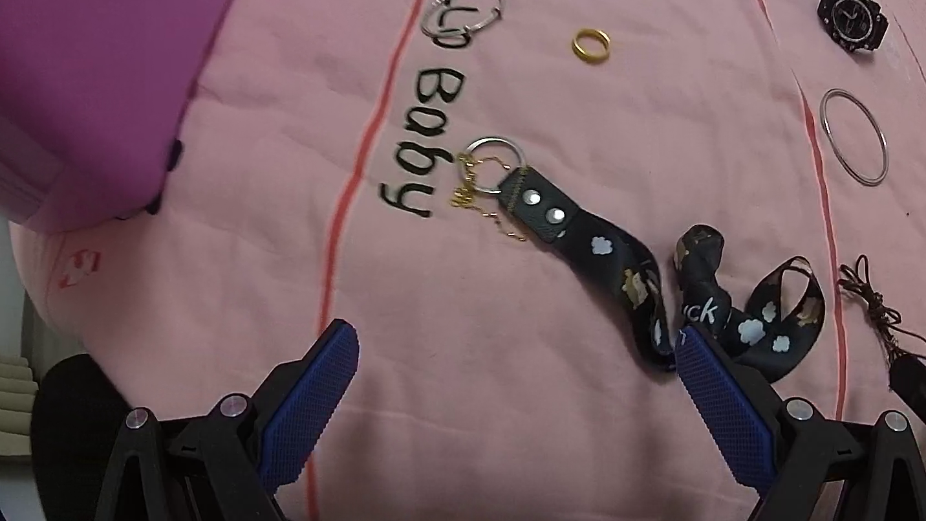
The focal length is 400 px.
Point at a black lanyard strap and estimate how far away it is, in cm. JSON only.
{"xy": [620, 258], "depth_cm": 14.8}
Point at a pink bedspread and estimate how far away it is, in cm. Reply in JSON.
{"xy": [582, 458], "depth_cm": 13.1}
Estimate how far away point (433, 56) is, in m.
0.20
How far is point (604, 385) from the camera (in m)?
0.14
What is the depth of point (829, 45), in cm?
22.3
